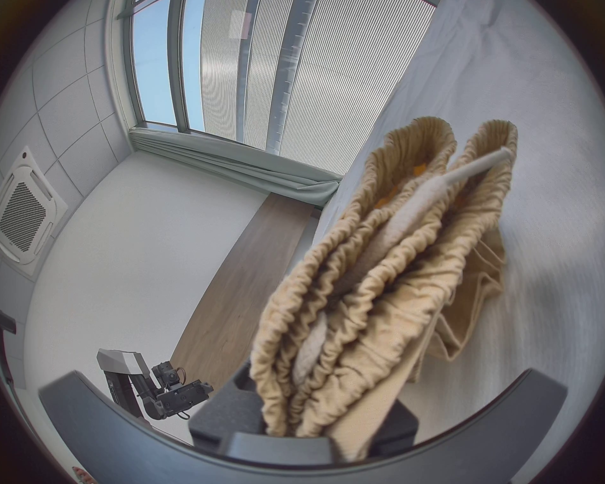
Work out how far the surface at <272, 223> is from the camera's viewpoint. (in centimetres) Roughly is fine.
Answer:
About 121 cm
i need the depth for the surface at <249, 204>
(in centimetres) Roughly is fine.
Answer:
About 129 cm
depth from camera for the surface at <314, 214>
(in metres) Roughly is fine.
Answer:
About 1.34 m
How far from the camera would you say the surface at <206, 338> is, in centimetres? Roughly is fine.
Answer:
About 75 cm
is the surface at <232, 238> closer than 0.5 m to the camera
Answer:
No
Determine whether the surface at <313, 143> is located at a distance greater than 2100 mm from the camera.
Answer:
No
